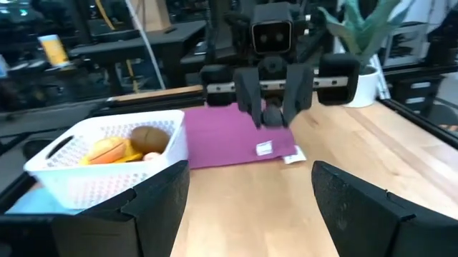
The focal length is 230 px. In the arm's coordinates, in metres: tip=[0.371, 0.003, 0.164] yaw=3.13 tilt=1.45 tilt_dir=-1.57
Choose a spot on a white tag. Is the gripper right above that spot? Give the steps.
White tag: at (298, 157)
Going straight down, the gripper lands: below the image
Gap right in the image ≈ 0.081 m
Gap up in the image ≈ 0.229 m
Image right, in the arm's axes = (cos(yaw), sin(yaw)) = (cos(3.13), sin(3.13)) = (-1.000, 0.012)
Image up, in the arm's axes = (-sin(yaw), cos(yaw)) = (-0.012, -1.000)
Move = gap right × image right + gap up × image up = 0.081 × (-1.000, 0.012) + 0.229 × (-0.012, -1.000) = (-0.084, -0.228) m
Target = tip + move = (0.371, 0.003) + (-0.084, -0.228) = (0.287, -0.225) m
Length of the move = √((-0.084)² + (-0.228)²) = 0.243 m
Lined up (within 0.02 m)? 0.243 ≥ 0.02, so no
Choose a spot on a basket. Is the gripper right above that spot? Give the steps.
Basket: at (81, 185)
Going straight down, the gripper lands: below the image
Gap right in the image ≈ -0.221 m
Gap up in the image ≈ 0.147 m
Image right, in the arm's axes = (cos(yaw), sin(yaw)) = (cos(3.13), sin(3.13)) = (-1.000, 0.012)
Image up, in the arm's axes = (-sin(yaw), cos(yaw)) = (-0.012, -1.000)
Move = gap right × image right + gap up × image up = -0.221 × (-1.000, 0.012) + 0.147 × (-0.012, -1.000) = (0.219, -0.150) m
Target = tip + move = (0.371, 0.003) + (0.219, -0.150) = (0.590, -0.147) m
Length of the move = √(0.219² + (-0.150)²) = 0.265 m
Lined up (within 0.02 m)? 0.265 ≥ 0.02, so no
